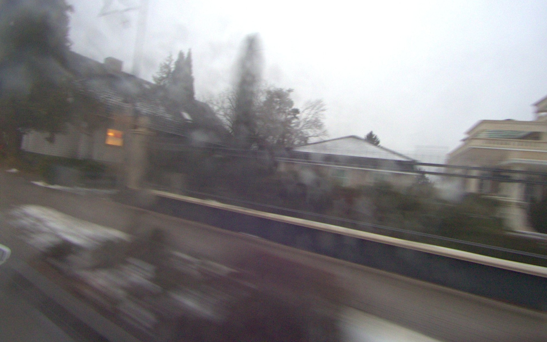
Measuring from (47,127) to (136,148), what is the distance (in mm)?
8560

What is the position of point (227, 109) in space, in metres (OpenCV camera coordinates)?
(-1.34, -1.90, 8.04)

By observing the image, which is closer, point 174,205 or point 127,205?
point 174,205

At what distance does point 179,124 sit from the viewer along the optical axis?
22.3 metres

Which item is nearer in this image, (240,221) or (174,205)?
(240,221)

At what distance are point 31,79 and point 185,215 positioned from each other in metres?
11.5

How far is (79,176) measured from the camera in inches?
435

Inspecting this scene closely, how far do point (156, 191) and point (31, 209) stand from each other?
2.68 meters

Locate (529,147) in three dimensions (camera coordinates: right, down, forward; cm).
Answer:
(1740, -204, 1917)

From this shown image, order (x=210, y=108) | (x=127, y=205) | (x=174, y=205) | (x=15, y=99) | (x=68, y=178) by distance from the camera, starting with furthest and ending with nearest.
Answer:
1. (x=210, y=108)
2. (x=15, y=99)
3. (x=68, y=178)
4. (x=127, y=205)
5. (x=174, y=205)

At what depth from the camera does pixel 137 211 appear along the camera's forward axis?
7.70 m

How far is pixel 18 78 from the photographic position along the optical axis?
1270 cm

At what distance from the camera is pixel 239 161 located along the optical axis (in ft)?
25.3

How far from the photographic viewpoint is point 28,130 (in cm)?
1456

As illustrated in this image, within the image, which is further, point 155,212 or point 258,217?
point 155,212

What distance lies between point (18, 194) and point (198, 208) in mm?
5374

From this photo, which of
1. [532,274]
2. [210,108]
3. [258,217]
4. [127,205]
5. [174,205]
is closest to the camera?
[532,274]

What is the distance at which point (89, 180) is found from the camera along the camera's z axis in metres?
11.4

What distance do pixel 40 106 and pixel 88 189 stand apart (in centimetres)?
492

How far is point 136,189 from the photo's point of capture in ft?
27.3

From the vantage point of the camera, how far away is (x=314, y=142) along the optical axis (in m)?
20.0

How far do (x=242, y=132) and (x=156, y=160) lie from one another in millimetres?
3330

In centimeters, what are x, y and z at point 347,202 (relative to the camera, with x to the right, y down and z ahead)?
(195, 62, 752)
